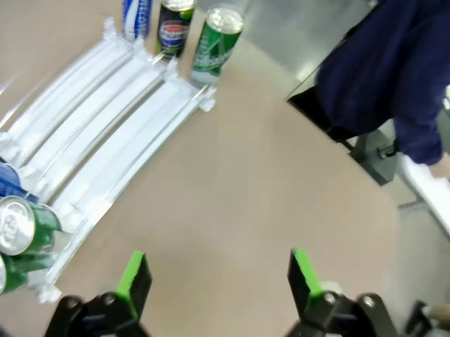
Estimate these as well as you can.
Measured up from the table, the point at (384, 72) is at 0.050 m.
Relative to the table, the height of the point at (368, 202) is 0.000 m.
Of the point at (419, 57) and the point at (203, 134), the point at (419, 57) is higher.
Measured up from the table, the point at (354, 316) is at 0.269 m.
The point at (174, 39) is 0.055 m above the table.
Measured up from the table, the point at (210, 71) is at 0.050 m.
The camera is 0.353 m above the table.
